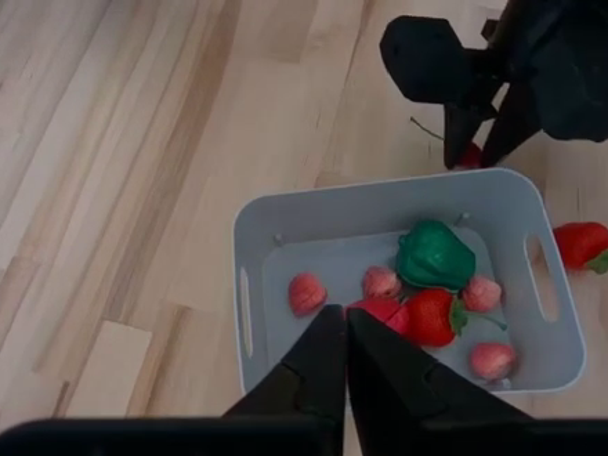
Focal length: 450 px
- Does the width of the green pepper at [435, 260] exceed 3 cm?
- Yes.
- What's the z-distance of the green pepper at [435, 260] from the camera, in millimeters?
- 309 mm.
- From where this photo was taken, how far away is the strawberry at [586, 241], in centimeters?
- 32.0 cm.
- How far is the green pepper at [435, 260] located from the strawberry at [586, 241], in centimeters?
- 11.4 cm.
